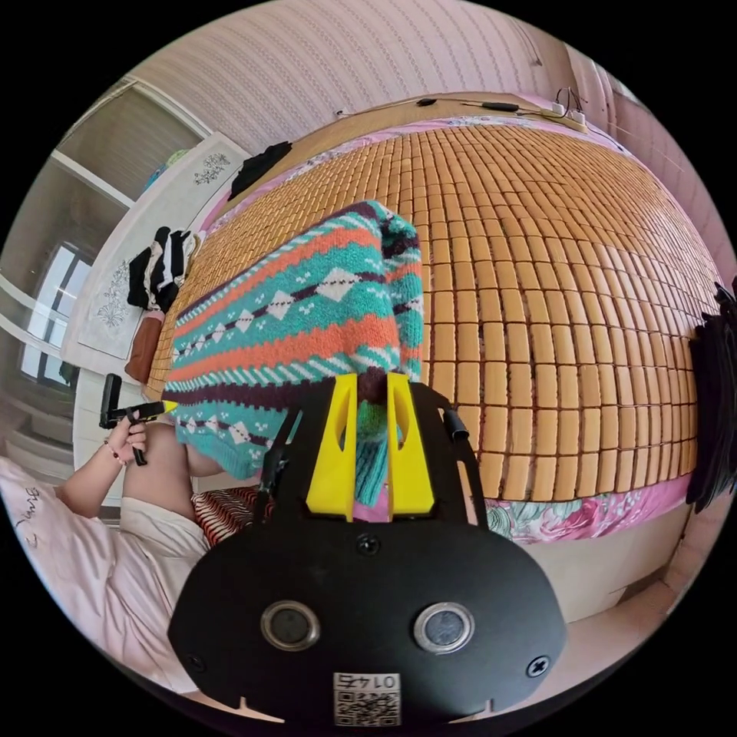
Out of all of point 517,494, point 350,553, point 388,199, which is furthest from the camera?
point 388,199

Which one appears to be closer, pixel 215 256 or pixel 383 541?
pixel 383 541

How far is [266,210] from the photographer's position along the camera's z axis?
57.8 cm

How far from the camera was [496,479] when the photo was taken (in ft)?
0.578

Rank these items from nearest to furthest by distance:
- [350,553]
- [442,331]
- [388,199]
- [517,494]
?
[350,553] → [517,494] → [442,331] → [388,199]

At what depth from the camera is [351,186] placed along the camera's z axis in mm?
400

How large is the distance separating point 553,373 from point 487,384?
0.075m

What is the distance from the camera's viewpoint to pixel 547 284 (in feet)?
0.627

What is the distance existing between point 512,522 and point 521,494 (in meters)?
0.035

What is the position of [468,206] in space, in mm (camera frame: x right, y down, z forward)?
(159, -274, 262)

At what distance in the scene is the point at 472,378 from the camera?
208 millimetres

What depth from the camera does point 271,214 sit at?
53.9 centimetres

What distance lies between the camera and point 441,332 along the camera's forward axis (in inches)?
9.15

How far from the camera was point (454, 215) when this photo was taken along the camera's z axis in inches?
10.44

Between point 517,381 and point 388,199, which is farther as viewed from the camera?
point 388,199

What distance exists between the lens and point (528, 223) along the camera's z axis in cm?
21.3

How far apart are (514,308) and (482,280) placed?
0.172 feet

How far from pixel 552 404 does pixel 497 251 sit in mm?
200

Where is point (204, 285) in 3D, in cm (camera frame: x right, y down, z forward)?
(-60.5, -33.6, 60.9)

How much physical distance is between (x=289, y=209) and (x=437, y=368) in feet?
2.054

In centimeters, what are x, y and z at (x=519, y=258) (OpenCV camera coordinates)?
(19.1, -15.2, 21.1)

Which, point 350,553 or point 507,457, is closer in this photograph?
point 350,553

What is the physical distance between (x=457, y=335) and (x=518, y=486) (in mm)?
171
